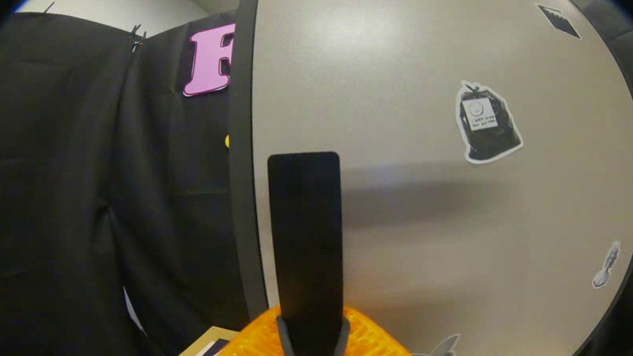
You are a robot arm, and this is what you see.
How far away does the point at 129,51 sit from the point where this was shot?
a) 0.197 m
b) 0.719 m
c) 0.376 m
b

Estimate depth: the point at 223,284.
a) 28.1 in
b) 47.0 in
a

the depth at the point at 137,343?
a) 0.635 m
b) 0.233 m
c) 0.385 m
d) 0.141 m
a

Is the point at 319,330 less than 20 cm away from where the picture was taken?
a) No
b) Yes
b

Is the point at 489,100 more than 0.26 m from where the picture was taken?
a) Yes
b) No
b

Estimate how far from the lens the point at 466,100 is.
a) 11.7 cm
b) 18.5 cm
a

